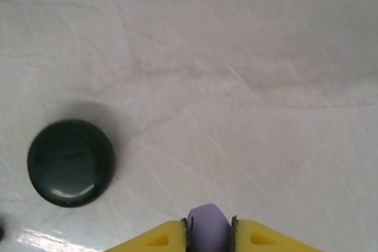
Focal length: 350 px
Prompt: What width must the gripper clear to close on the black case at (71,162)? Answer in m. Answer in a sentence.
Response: The black case at (71,162) has a width of 0.048 m.

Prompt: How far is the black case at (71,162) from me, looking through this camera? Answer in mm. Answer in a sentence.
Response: Seen from the camera, the black case at (71,162) lies at a depth of 190 mm.

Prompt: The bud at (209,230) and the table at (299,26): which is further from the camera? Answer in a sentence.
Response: In terms of distance to the camera, between the bud at (209,230) and the table at (299,26) the larger belongs to the table.

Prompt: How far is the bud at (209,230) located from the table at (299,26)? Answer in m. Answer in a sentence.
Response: The segment joining the bud at (209,230) and the table at (299,26) has a length of 0.137 m.

